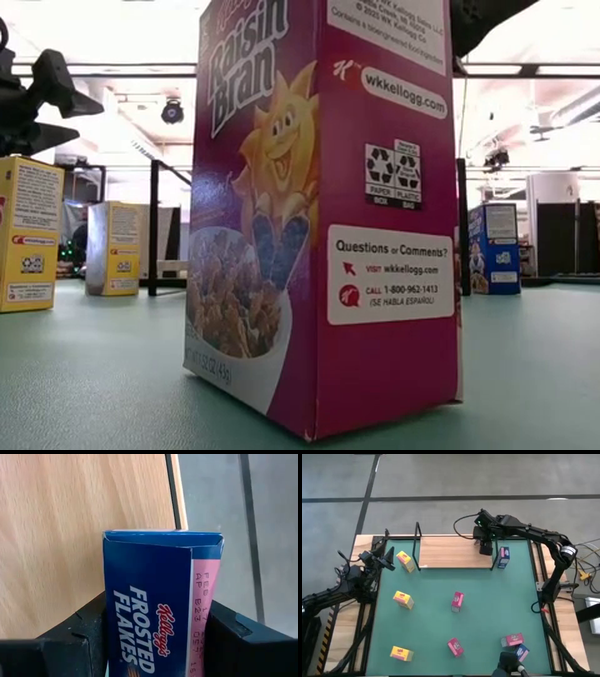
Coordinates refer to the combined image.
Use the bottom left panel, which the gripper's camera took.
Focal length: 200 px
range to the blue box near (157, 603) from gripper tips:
4 cm
